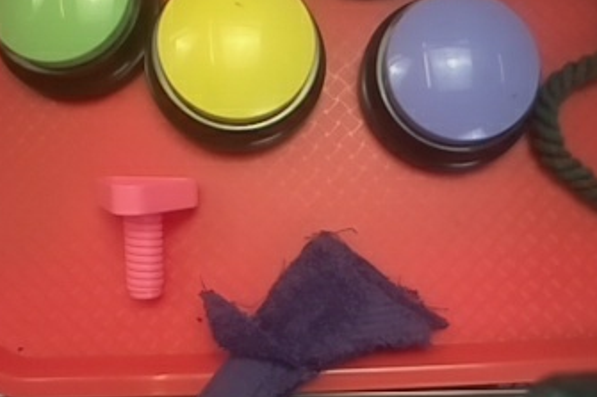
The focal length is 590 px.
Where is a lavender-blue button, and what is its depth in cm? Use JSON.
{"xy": [455, 73], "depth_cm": 26.7}
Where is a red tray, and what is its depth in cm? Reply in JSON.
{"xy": [562, 287], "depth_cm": 29.6}
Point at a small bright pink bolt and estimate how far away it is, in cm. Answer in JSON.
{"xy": [147, 230], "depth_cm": 27.8}
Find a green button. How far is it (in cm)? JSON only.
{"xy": [66, 2], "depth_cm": 26.8}
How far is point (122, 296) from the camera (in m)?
0.292
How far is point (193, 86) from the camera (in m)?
0.265
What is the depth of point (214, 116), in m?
0.269
